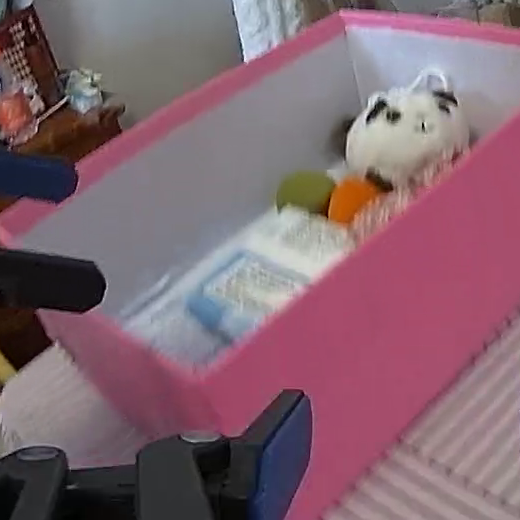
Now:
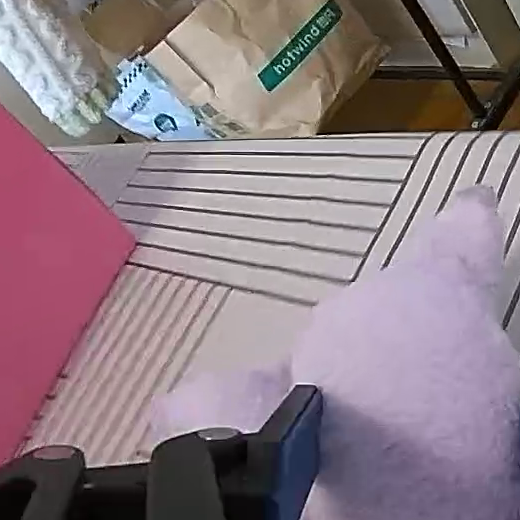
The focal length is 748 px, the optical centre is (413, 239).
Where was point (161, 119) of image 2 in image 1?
hidden
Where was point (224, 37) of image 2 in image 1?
hidden
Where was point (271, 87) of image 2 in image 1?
hidden
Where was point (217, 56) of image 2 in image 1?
hidden
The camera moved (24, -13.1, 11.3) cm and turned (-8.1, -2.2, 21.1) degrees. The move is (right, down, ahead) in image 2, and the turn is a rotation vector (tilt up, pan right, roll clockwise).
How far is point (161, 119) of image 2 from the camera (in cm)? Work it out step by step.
Match in image 1: hidden, so can't triangulate
Depth by eye ≈ 136.4 cm
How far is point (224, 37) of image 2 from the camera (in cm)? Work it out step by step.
Match in image 1: hidden, so can't triangulate
Depth by eye ≈ 112.2 cm
